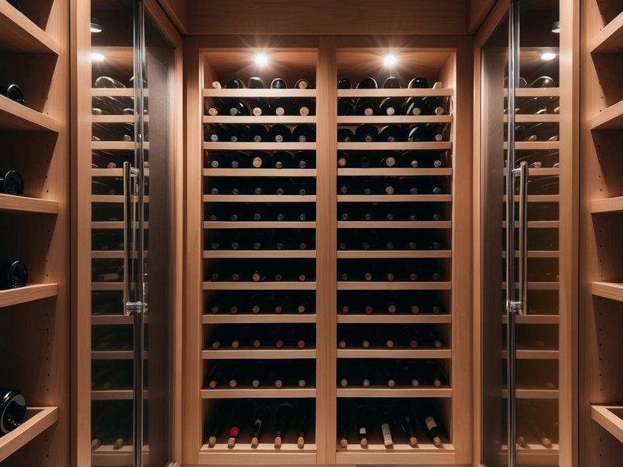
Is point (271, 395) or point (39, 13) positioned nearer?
point (39, 13)

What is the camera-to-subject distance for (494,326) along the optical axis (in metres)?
2.28

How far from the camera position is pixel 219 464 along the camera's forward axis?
2.58m

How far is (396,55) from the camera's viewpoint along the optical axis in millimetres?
2725

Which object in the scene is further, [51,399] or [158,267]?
[158,267]

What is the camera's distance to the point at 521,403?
1934mm

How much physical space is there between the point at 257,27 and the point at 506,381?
218 centimetres

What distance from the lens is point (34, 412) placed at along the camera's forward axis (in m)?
1.36

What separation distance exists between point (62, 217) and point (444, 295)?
202cm

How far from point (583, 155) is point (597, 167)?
0.05 m

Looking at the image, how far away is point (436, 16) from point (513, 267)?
147 centimetres

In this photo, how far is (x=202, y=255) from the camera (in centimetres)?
263

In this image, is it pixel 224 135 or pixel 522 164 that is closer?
pixel 522 164

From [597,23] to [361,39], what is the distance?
142 cm

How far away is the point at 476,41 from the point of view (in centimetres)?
257

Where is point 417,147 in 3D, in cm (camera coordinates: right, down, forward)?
(58, -47, 261)

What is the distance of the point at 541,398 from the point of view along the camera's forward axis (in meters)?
1.72

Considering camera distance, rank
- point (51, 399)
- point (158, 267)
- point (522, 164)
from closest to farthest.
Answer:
point (51, 399)
point (522, 164)
point (158, 267)

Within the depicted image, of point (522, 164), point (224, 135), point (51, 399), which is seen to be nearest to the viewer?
point (51, 399)

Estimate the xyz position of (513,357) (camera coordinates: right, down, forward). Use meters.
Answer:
(0.86, 0.53, 2.02)

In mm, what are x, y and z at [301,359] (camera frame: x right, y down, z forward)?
(-57, 741, 2816)

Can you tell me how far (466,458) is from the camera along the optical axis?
2.56 metres

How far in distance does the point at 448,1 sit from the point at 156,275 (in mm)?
2089
